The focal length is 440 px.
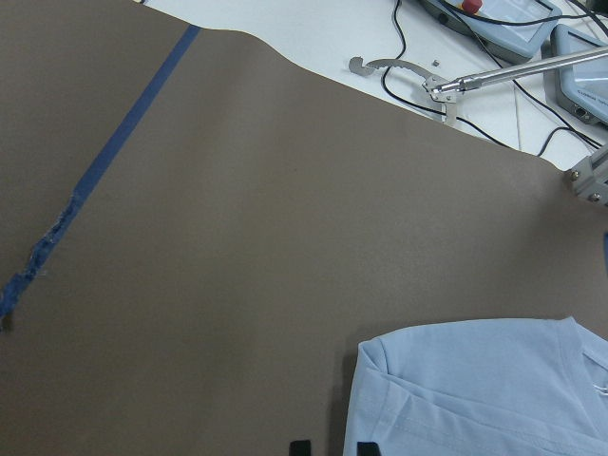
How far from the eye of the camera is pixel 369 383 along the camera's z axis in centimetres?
26.0

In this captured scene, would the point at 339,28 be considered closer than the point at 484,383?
No

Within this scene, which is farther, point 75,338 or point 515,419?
point 515,419

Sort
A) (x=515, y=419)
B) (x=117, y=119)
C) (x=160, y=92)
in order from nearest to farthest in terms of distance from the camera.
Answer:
(x=515, y=419)
(x=117, y=119)
(x=160, y=92)

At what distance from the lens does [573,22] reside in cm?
88.0

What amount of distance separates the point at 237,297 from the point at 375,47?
0.498m

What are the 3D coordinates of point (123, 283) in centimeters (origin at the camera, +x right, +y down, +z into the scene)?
(-10.2, 3.0, 25.0)

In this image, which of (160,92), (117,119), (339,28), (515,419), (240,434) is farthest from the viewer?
(339,28)

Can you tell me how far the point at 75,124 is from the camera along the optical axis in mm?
296

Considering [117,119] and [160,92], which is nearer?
[117,119]

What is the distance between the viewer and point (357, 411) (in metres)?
0.250

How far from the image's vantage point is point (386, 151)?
1.206ft

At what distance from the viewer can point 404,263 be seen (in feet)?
1.028

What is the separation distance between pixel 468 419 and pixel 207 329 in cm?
16.5

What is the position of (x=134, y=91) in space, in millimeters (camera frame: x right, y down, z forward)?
(-125, -102, 325)

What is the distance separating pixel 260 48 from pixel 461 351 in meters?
0.295

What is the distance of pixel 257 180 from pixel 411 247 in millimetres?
122

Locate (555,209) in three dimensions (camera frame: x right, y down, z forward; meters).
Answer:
(0.221, -0.019, 0.389)

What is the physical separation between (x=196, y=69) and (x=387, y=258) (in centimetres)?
21.2

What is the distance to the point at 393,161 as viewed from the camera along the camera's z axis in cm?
36.4

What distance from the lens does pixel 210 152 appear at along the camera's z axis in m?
0.315

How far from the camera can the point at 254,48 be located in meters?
0.386

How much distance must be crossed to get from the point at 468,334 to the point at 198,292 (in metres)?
0.180
